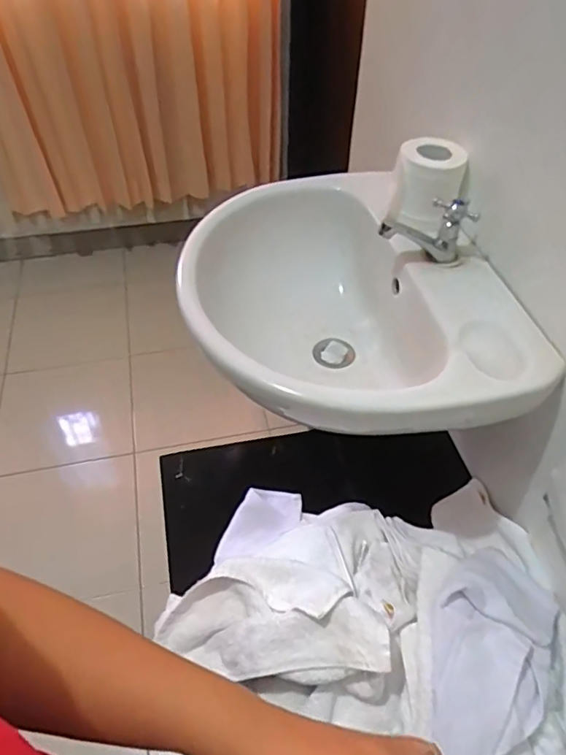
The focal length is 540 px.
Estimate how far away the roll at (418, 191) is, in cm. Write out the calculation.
Opposite edges: (440, 138), (416, 230)
Real span: about 13.3 cm
Apparent span = sqrt((440 - 416)^2 + (230 - 138)^2) = 95 px
Distance = focal length * real span / apparent span = 540 * 13.3 / 95 = 75.6 cm
